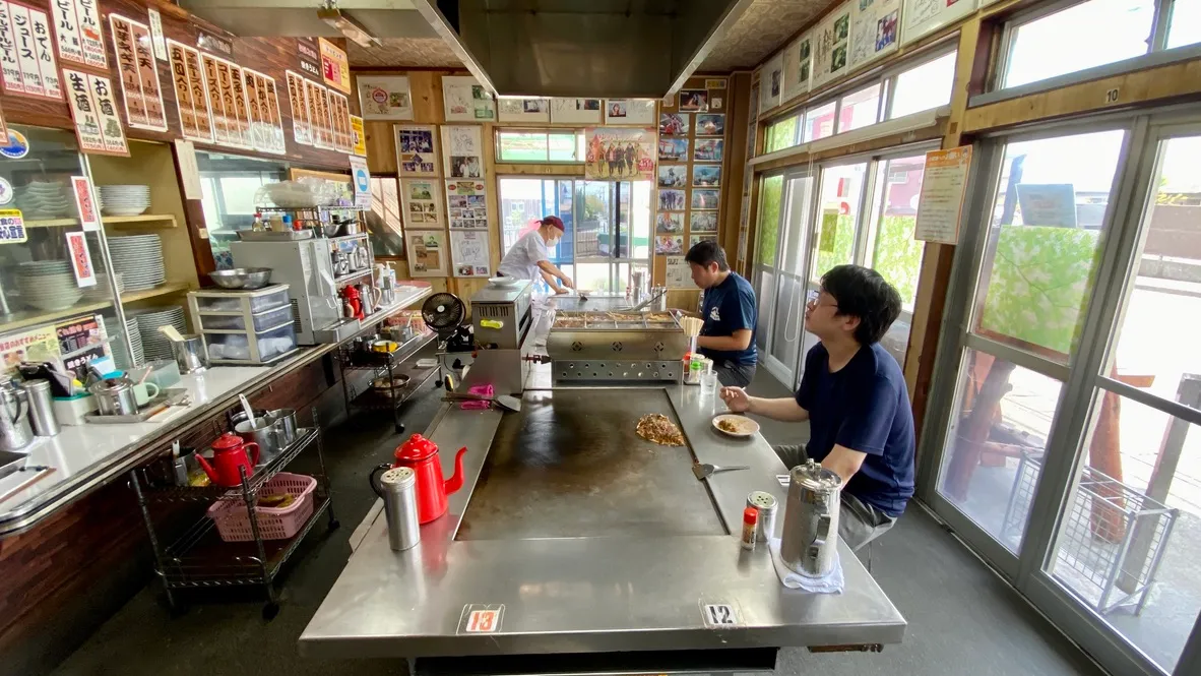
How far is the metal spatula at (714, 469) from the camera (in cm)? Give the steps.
Edges: (691, 466), (749, 469)
Real size across the view ~ 18.5 cm
Apparent size = sqrt((749 - 691)**2 + (469 - 466)**2) = 58 px
Focal length ~ 490 px
Depth = focal length * real size / apparent size = 490 * 18.5 / 58 = 156.3 cm
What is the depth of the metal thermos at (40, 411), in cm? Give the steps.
Edges: (34, 379), (49, 437)
Real size across the view ~ 21.7 cm
Apparent size = sqrt((49 - 34)**2 + (437 - 379)**2) = 60 px
Depth = focal length * real size / apparent size = 490 * 21.7 / 60 = 177.2 cm
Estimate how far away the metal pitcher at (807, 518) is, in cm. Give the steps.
Edges: (818, 463), (804, 575)
Real size across the view ~ 25.5 cm
Apparent size = sqrt((818 - 804)**2 + (575 - 463)**2) = 113 px
Depth = focal length * real size / apparent size = 490 * 25.5 / 113 = 110.6 cm
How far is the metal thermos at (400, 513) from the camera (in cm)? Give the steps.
Edges: (396, 466), (403, 550)
Real size across the view ~ 20.7 cm
Apparent size = sqrt((403 - 396)**2 + (550 - 466)**2) = 84 px
Depth = focal length * real size / apparent size = 490 * 20.7 / 84 = 120.8 cm
